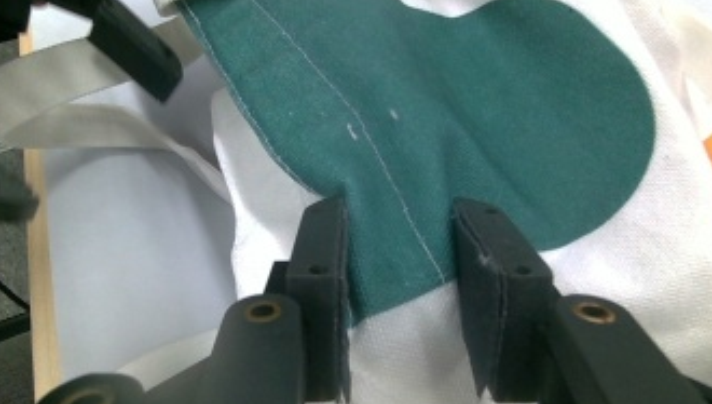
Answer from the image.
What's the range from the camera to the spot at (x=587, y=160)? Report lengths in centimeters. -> 16.7 centimeters
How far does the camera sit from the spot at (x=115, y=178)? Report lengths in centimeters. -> 25.3 centimeters
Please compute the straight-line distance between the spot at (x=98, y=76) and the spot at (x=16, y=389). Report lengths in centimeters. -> 21.2 centimeters
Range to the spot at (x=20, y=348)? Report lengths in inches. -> 12.3 inches
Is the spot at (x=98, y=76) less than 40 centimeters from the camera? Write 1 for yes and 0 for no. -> 1
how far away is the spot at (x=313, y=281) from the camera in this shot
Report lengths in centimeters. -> 7.6 centimeters
